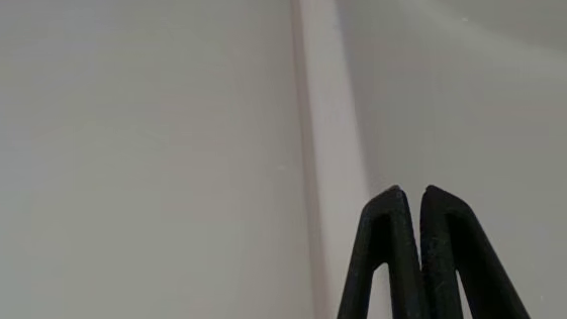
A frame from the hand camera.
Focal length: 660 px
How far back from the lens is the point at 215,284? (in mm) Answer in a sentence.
Measured from the camera, the point at 215,284 is 259 millimetres away.

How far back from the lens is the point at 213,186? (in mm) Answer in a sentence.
Measured from the camera, the point at 213,186 is 301 millimetres away.

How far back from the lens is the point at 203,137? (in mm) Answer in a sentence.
Measured from the camera, the point at 203,137 is 326 millimetres away.

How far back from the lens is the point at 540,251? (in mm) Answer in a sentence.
Measured from the camera, the point at 540,251 is 309 millimetres away.

